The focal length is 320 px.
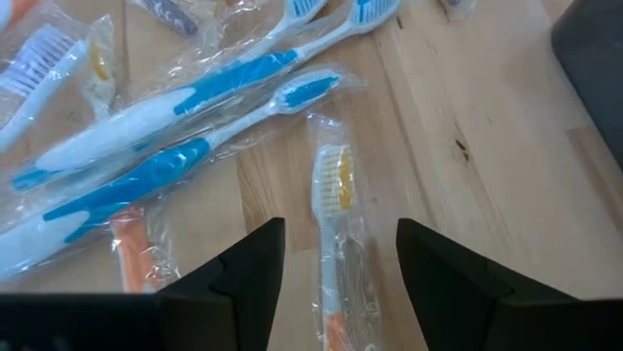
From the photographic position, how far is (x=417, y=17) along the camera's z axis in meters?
0.165

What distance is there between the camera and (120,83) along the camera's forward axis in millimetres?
147

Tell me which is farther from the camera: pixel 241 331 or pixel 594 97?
pixel 594 97

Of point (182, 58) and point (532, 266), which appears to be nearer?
point (532, 266)

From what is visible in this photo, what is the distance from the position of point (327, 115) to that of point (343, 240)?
5.7cm

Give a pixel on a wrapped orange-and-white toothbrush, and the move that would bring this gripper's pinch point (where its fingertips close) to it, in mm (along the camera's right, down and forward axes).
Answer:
(333, 224), offset (-1, 1, 22)

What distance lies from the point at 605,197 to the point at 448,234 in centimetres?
7.6

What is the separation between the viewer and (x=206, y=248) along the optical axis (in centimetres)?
12.7

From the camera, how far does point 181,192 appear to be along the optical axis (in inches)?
5.24

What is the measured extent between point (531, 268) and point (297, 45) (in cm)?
14.3

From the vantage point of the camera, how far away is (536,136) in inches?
5.79

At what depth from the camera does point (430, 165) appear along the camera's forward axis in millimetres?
141

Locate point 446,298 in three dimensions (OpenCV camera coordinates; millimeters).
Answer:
(32, 29, 74)

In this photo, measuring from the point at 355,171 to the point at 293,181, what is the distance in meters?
0.028

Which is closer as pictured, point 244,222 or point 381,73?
point 244,222

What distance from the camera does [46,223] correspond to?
0.109 metres

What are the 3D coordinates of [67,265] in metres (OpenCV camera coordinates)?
(-0.095, 0.035, 0.123)

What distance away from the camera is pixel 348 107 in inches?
5.82
